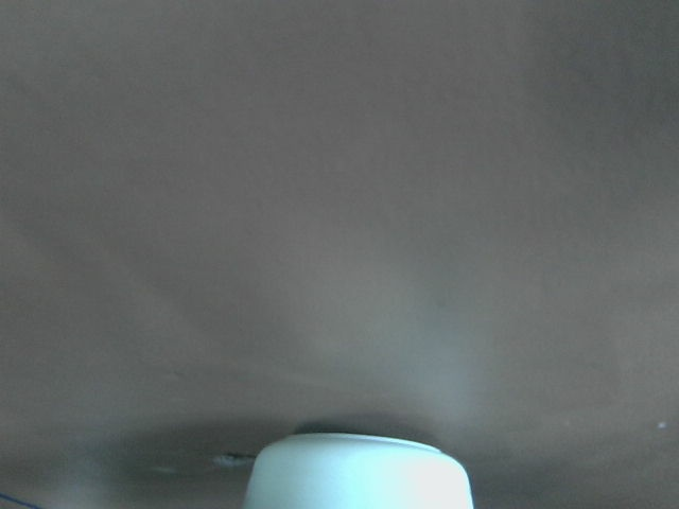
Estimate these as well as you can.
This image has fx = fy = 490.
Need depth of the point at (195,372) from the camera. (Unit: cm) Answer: Close to 11.7 cm.
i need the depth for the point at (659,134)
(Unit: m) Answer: Estimated at 0.054 m.
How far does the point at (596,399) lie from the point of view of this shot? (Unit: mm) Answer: It's about 107 mm away.
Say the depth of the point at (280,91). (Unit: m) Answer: I'd estimate 0.054 m.
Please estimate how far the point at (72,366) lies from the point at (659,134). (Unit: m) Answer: It comes to 0.127 m.
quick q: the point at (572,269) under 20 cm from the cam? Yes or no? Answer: yes
